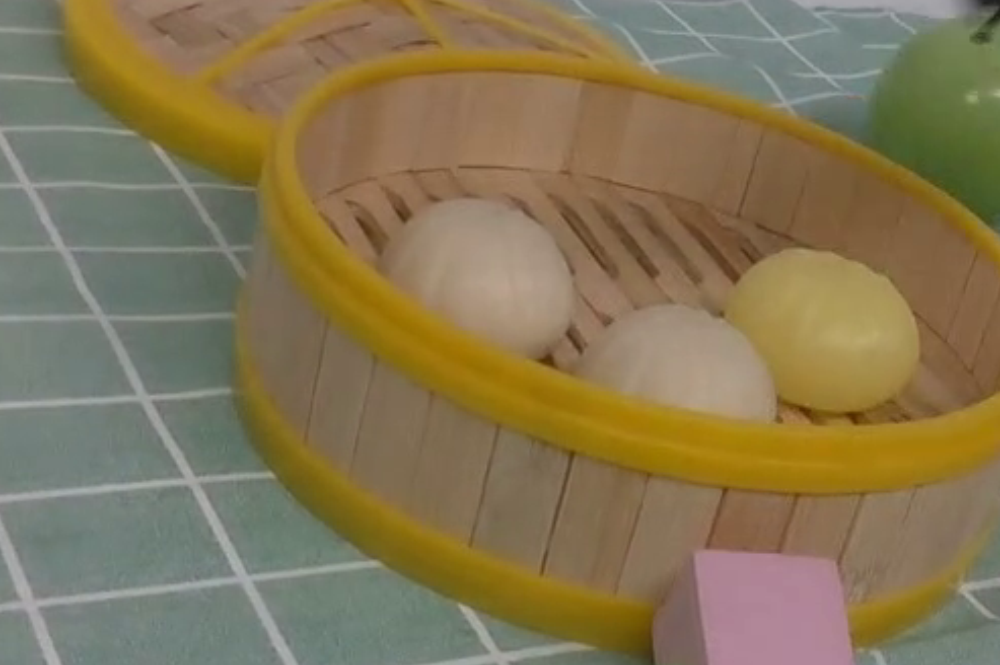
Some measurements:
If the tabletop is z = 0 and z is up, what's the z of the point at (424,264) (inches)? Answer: The point at (424,264) is 2.1 inches above the tabletop.
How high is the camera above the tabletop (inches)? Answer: The lens's height over the tabletop is 10.3 inches.
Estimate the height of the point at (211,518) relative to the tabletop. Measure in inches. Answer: Measured up from the tabletop, the point at (211,518) is at 0.0 inches.
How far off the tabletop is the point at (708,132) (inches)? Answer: Relative to the tabletop, the height of the point at (708,132) is 2.1 inches.
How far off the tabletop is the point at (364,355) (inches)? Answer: Measured up from the tabletop, the point at (364,355) is at 1.9 inches.
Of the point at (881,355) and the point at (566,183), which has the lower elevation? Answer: The one that's lower is the point at (566,183).
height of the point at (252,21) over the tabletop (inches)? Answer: The point at (252,21) is 1.1 inches above the tabletop.
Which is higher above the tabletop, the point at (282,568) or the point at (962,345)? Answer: The one that's higher is the point at (962,345).
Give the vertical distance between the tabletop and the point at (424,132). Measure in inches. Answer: The point at (424,132) is 1.6 inches above the tabletop.
